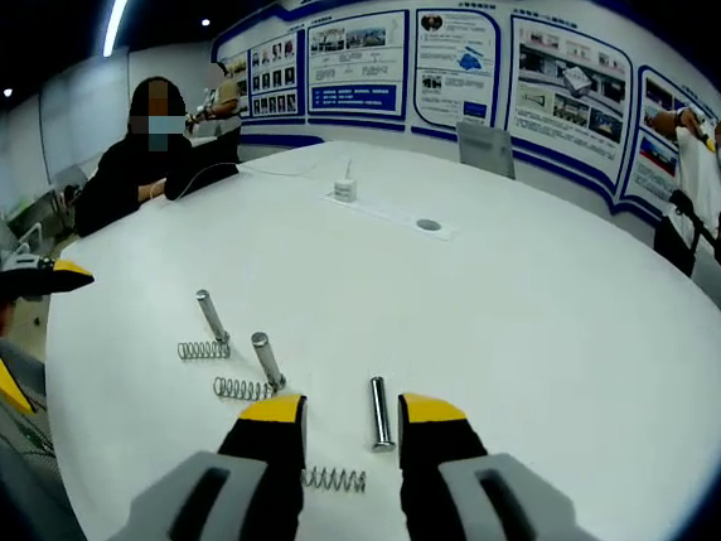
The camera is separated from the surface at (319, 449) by 15.1cm.
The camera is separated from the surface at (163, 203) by 52.6cm.
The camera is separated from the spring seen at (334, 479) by 13.0cm.
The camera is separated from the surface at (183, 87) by 285.3cm.
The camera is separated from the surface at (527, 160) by 156.9cm.
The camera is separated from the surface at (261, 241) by 36.8cm.
